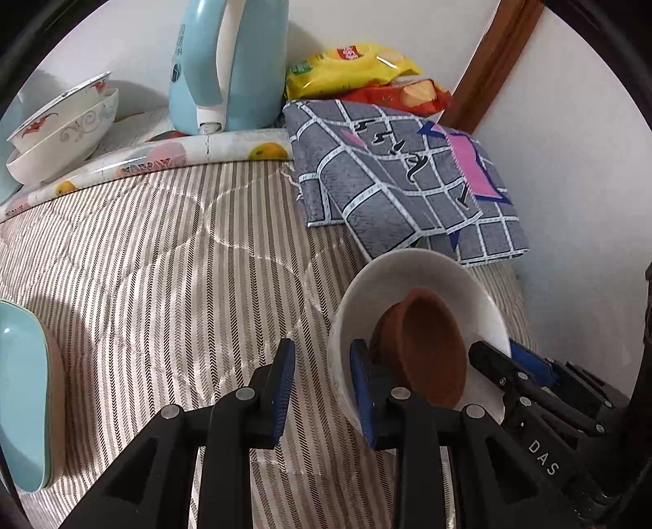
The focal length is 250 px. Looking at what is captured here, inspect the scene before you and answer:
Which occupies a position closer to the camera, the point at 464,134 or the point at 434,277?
the point at 434,277

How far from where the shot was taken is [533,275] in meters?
0.320

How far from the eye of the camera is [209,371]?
0.140 m

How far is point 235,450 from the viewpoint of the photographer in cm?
4.7

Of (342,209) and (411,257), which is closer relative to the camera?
(411,257)

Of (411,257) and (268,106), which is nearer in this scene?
(411,257)

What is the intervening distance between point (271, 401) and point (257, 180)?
207mm

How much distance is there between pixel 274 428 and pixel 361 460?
0.367 feet

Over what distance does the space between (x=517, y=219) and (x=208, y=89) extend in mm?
361

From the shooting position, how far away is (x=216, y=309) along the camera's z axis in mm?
159

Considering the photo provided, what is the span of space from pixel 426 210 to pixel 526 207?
297 mm

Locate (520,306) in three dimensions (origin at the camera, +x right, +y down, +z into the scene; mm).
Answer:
(245, 29, 237)

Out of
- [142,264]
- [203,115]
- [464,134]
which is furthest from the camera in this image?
[464,134]

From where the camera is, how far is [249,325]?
16.0 cm

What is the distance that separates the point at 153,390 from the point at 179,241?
114mm

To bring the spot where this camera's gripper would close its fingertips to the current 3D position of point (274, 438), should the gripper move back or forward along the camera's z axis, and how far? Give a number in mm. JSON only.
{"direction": "back", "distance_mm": 73}

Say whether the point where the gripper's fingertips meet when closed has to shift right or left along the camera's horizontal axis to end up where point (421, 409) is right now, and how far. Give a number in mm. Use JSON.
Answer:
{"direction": "right", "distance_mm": 31}

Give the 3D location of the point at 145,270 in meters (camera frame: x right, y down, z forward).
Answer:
(-0.134, -0.010, 0.157)

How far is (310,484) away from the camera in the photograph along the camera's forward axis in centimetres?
12.0

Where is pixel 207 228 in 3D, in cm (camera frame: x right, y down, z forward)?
(-9.4, -4.5, 18.6)

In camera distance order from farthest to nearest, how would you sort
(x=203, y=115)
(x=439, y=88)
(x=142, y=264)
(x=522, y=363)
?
1. (x=439, y=88)
2. (x=203, y=115)
3. (x=142, y=264)
4. (x=522, y=363)

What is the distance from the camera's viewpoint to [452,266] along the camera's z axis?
0.482ft

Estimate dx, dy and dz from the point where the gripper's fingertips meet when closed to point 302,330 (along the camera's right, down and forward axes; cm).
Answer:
(-1.3, -0.3, 3.6)

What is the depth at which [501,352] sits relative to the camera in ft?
0.401

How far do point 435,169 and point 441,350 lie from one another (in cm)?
19.0

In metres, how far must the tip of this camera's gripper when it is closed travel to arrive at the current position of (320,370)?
0.035

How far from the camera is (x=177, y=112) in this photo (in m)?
0.200
